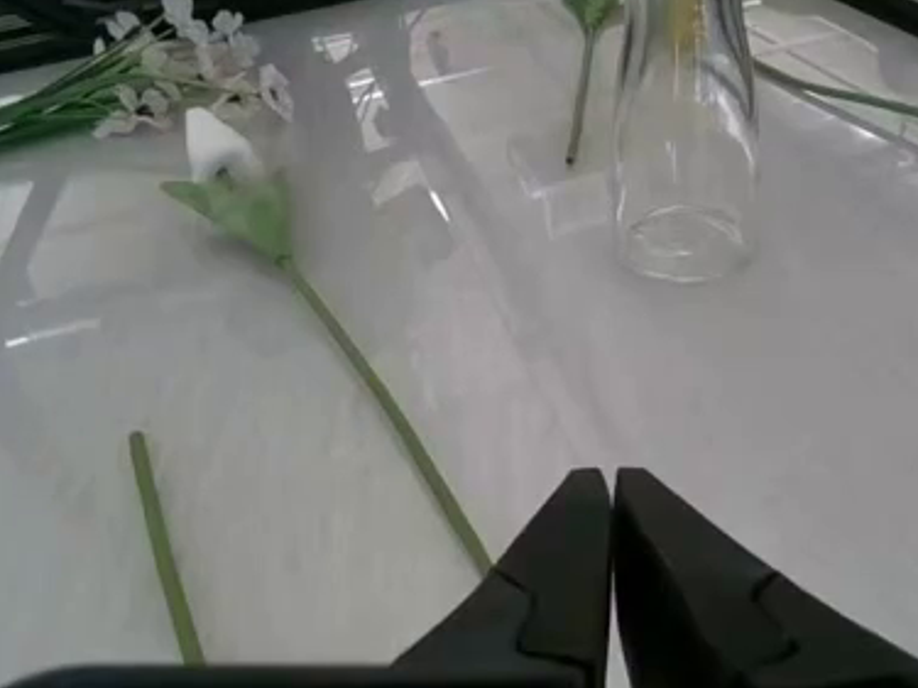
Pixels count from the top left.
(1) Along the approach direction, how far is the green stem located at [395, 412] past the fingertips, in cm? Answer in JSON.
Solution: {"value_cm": 14.9}
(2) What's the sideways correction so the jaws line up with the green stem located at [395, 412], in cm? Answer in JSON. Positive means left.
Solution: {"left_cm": 5.9}
